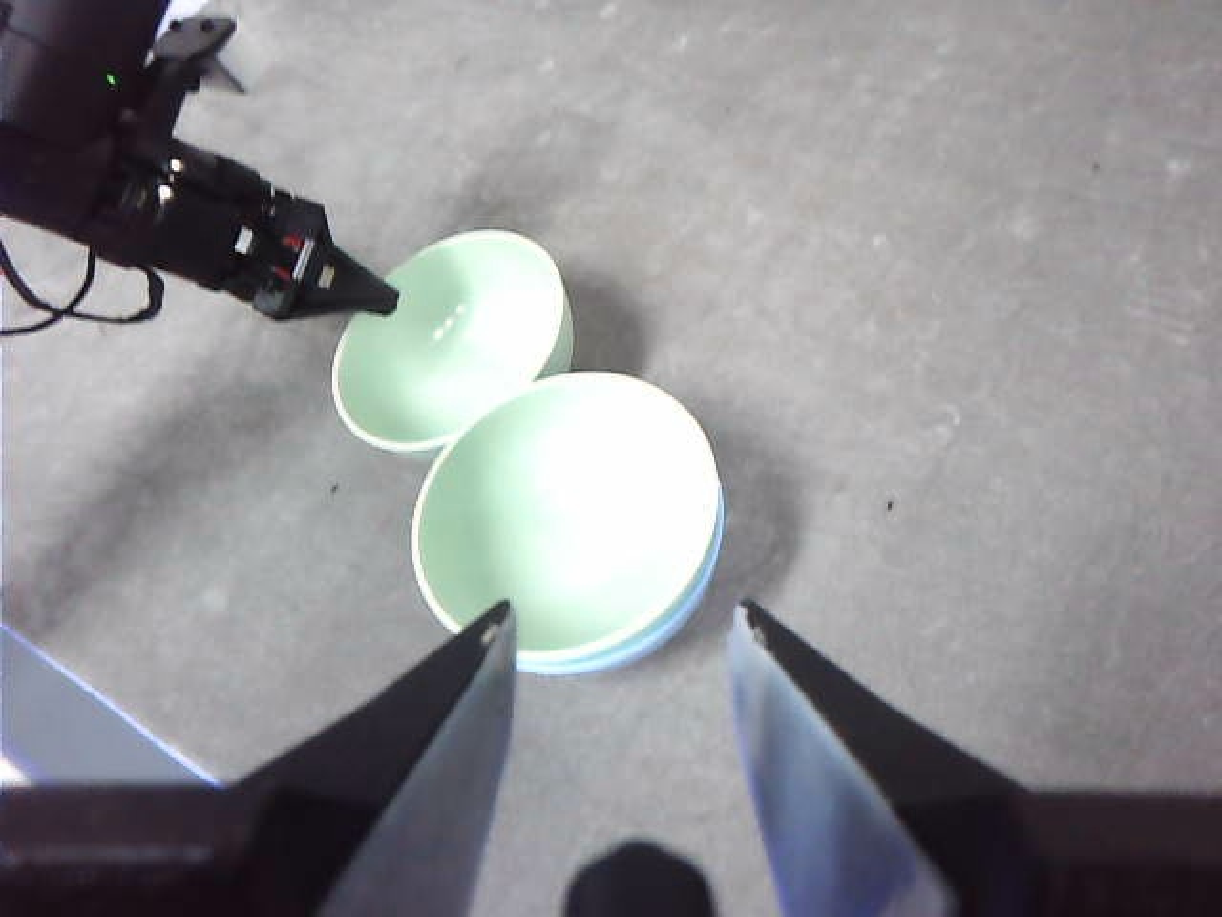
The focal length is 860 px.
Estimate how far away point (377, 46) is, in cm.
70.9
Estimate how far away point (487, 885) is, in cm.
36.1
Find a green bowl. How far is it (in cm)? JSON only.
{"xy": [482, 323], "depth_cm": 50.0}
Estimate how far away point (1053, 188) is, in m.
0.473
